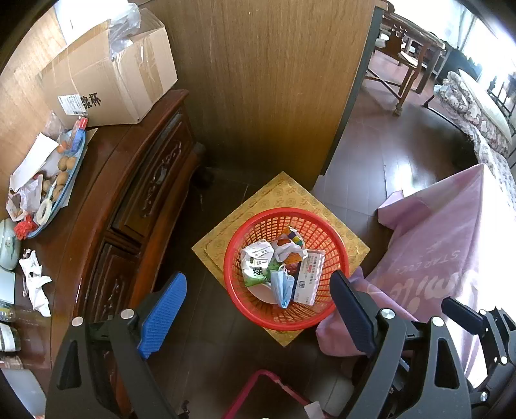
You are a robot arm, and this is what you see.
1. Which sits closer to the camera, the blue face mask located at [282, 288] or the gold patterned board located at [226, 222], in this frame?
the blue face mask
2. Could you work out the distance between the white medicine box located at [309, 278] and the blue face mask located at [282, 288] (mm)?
58mm
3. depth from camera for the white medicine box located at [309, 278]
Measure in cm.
36.3cm
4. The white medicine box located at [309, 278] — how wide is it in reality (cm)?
4.6cm
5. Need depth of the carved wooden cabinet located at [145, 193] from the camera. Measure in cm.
38.4cm
